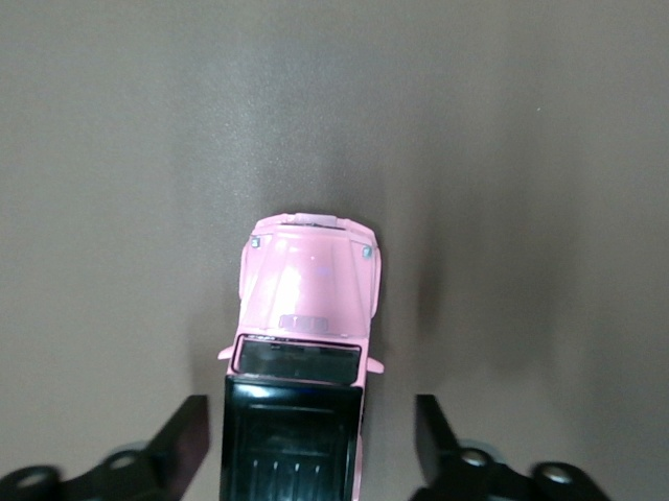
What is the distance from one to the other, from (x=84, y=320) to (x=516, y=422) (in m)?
0.190

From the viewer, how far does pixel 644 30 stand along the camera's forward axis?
0.155m

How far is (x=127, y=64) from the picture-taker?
160 millimetres

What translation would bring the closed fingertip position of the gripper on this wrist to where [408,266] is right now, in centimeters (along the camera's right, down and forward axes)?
(3.9, -5.7, 0.2)

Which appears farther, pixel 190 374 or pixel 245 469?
pixel 190 374

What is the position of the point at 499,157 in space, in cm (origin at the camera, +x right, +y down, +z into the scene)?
(6.4, -3.9, 16.1)

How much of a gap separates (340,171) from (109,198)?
0.096 m

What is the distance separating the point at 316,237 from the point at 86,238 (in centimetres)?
10.1

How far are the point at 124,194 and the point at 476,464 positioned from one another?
159 mm

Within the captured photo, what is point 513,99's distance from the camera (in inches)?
6.23

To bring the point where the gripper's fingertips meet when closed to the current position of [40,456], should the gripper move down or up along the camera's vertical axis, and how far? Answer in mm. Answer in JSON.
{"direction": "down", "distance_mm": 27}

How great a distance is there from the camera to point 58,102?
0.530 feet

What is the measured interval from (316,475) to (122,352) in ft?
0.333

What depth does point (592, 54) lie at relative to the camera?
6.13 inches

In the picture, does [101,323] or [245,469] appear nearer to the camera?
[245,469]

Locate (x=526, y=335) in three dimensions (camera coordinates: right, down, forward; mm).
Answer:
(79, 34, 169)

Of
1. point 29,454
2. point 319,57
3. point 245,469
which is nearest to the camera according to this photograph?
point 245,469

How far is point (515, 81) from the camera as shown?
158 mm

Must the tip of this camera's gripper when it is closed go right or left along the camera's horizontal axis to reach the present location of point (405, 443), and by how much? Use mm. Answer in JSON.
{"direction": "right", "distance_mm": 40}

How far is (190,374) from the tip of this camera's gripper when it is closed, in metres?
0.055

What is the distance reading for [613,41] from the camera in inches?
6.11

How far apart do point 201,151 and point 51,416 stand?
0.440ft

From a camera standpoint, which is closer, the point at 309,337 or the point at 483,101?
the point at 309,337

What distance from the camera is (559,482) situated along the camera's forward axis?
95 millimetres

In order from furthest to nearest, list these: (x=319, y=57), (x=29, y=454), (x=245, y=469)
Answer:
(x=29, y=454)
(x=319, y=57)
(x=245, y=469)

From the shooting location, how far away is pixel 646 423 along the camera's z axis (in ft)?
0.563

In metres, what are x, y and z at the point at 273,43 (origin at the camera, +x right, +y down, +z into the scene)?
(-0.025, -0.083, 0.158)
